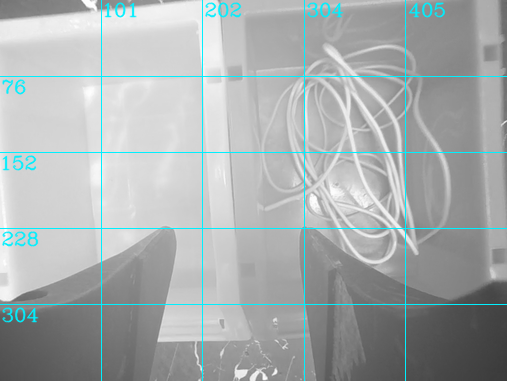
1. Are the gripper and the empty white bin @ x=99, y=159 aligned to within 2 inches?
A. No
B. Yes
A. No
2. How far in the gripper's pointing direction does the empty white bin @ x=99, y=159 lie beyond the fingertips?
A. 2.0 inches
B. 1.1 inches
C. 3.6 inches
C. 3.6 inches
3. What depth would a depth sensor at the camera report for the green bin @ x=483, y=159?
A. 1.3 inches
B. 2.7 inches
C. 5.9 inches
C. 5.9 inches
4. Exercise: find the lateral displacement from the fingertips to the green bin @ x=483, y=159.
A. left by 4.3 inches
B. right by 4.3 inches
B. right by 4.3 inches
